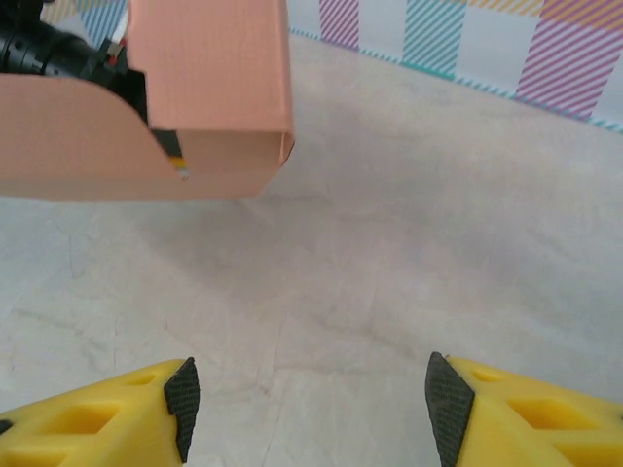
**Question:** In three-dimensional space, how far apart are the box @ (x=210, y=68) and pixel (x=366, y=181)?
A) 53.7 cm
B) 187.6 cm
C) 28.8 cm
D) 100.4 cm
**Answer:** C)

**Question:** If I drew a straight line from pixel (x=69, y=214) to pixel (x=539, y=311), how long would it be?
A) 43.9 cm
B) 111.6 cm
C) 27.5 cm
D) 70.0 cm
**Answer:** A)

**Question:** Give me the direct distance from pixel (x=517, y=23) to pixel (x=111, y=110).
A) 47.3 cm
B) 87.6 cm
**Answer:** A)

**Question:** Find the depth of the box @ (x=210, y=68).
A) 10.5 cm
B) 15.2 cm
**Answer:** A)

